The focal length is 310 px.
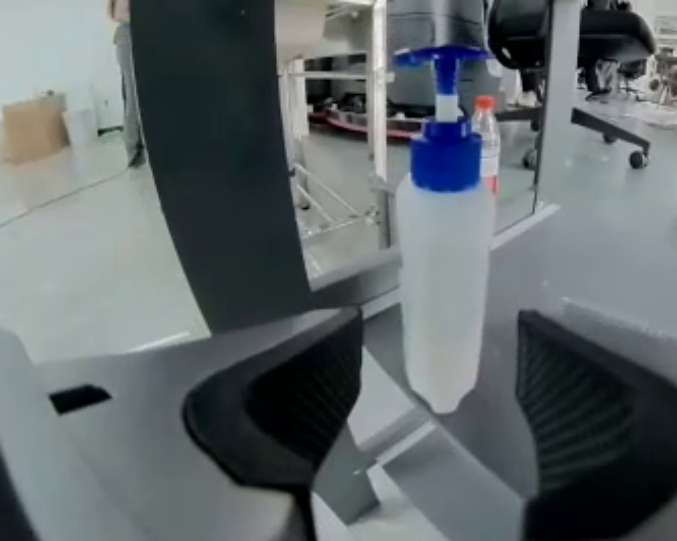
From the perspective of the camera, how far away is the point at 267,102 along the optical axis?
0.135 m

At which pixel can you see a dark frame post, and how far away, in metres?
(210, 62), 0.115 metres

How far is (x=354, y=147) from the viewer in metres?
1.059

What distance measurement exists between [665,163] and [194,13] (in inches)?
51.93

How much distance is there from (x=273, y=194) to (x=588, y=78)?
1118mm

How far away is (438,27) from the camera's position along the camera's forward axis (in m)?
0.742

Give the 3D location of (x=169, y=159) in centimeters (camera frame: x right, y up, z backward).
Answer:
(-7.8, 4.4, -13.1)

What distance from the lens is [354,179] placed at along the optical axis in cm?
84.0

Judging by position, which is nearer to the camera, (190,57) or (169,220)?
(190,57)

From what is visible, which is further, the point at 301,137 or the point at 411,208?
the point at 301,137

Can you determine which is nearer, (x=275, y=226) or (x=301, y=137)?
(x=275, y=226)

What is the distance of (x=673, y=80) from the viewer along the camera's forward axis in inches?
71.34

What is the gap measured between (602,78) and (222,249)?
1.170m

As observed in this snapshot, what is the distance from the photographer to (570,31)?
0.186m

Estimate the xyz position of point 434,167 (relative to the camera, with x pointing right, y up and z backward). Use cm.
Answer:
(3.3, 3.6, -10.1)

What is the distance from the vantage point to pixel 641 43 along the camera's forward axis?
383 millimetres

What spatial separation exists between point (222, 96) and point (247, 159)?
32 millimetres

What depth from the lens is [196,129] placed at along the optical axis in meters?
0.129
